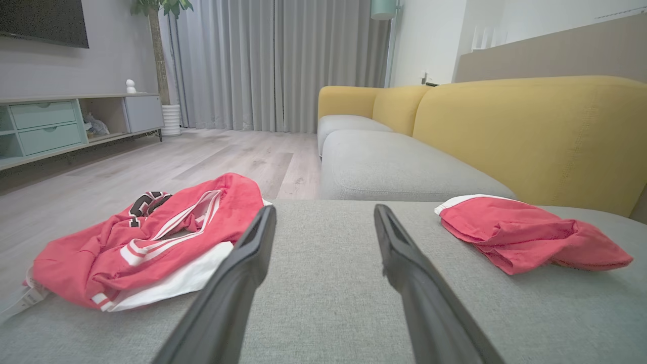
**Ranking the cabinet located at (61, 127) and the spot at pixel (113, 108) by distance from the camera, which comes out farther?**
the spot at pixel (113, 108)

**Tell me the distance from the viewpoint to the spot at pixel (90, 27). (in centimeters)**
about 203.5 centimeters

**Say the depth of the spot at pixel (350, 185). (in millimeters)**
about 693 millimeters

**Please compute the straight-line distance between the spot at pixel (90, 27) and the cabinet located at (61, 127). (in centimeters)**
about 118.9 centimeters

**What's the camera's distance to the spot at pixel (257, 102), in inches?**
about 140.4 inches

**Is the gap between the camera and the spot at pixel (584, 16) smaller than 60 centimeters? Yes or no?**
no

